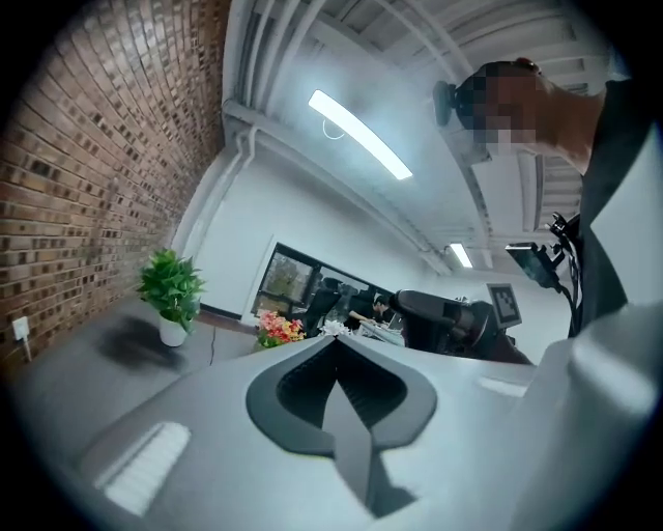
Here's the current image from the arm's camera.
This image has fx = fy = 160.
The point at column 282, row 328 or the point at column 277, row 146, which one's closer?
The point at column 282, row 328.

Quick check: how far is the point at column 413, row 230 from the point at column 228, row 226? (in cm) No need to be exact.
342 centimeters.

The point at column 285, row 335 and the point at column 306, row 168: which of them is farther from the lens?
The point at column 306, row 168.

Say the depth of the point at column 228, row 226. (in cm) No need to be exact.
189 centimeters.

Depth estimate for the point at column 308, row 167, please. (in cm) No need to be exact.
194 centimeters.

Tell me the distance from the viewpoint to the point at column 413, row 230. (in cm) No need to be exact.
313 centimeters.

